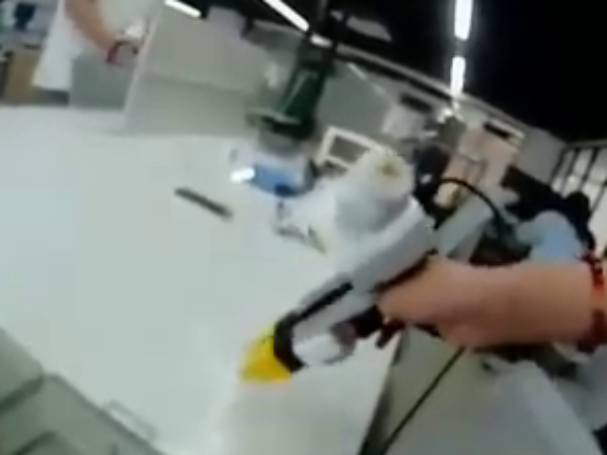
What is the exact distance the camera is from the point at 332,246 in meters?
0.282

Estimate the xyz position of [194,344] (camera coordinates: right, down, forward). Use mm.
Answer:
(-101, 106, 383)

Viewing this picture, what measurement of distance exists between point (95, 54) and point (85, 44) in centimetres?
5.5

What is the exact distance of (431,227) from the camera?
27.2 centimetres

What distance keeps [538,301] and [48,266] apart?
44.5cm

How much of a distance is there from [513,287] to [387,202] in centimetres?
9.6

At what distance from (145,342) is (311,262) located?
380 mm

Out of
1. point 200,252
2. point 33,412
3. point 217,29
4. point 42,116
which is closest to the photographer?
point 33,412

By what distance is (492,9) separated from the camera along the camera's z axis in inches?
142.36

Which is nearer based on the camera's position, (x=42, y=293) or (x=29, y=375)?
(x=29, y=375)

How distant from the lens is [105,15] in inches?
48.72

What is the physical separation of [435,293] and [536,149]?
638.3 cm

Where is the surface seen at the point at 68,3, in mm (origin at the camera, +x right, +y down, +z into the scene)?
(-749, -781, 1160)

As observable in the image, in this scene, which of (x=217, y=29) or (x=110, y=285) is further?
(x=217, y=29)

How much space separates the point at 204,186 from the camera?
890 millimetres

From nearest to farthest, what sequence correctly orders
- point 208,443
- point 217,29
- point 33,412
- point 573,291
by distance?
1. point 33,412
2. point 573,291
3. point 208,443
4. point 217,29

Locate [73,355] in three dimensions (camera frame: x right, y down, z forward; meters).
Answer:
(-0.185, 0.096, 0.304)

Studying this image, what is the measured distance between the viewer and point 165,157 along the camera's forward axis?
1.015 metres

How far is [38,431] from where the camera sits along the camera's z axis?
0.217 m

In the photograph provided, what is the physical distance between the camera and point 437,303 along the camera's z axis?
0.866 feet

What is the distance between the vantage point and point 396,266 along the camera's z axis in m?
0.269

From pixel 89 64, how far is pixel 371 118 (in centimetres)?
471.7

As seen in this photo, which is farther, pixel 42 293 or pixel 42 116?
pixel 42 116
